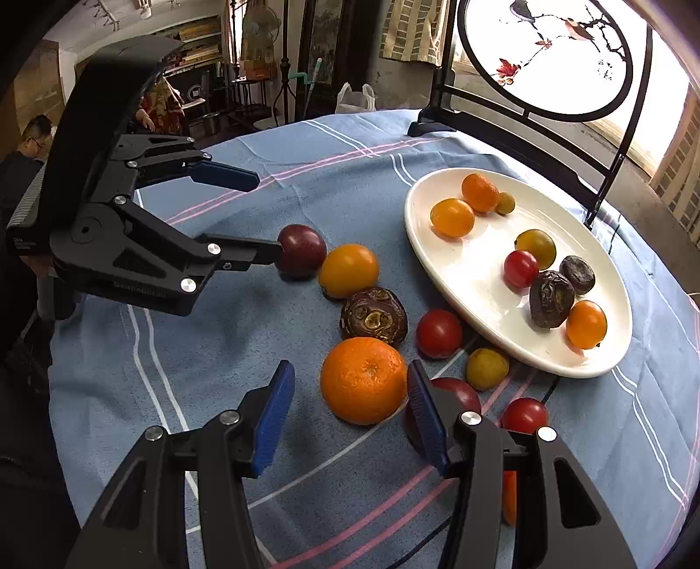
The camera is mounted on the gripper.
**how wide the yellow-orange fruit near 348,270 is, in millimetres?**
around 41 mm

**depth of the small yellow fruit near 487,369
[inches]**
around 5.5 in

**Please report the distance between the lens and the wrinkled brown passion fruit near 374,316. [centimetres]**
around 15.8 cm

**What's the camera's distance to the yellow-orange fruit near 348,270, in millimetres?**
around 169 mm

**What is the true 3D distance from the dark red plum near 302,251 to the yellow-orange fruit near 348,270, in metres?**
around 0.035 m

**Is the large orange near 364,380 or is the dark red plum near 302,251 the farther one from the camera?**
the dark red plum

